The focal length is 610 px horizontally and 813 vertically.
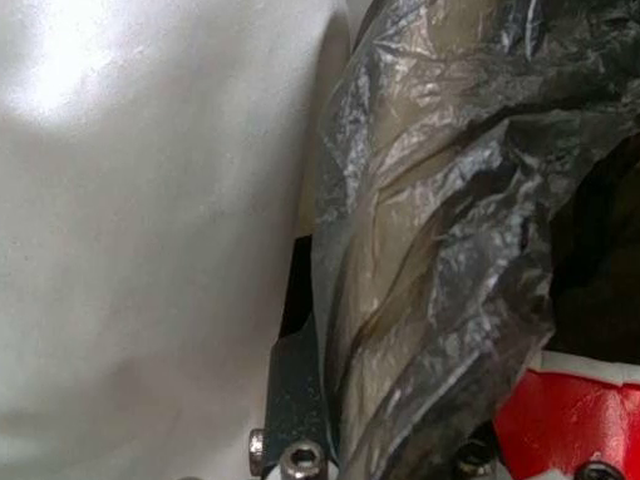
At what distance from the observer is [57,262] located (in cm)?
11.7

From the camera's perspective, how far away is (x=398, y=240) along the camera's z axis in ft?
0.32

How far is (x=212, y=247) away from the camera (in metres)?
0.13

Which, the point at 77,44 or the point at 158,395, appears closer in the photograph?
the point at 77,44

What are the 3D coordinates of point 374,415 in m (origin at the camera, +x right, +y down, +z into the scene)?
(0.008, 0.020, 0.094)

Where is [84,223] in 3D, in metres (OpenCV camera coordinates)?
(-0.044, -0.002, 0.114)

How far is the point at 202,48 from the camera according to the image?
107 millimetres

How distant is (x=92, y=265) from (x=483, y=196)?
2.91 inches

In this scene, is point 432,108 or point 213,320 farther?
point 213,320

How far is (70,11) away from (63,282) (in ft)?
0.13

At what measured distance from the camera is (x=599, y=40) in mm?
108

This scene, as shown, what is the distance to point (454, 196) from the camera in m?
0.10

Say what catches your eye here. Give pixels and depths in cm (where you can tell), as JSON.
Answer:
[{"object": "wrapper", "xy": [613, 429]}, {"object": "crinkled liner", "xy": [447, 192], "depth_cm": 9.6}]

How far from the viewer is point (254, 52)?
4.39 inches

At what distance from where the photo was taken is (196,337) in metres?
0.14

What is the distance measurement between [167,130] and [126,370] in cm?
4.8
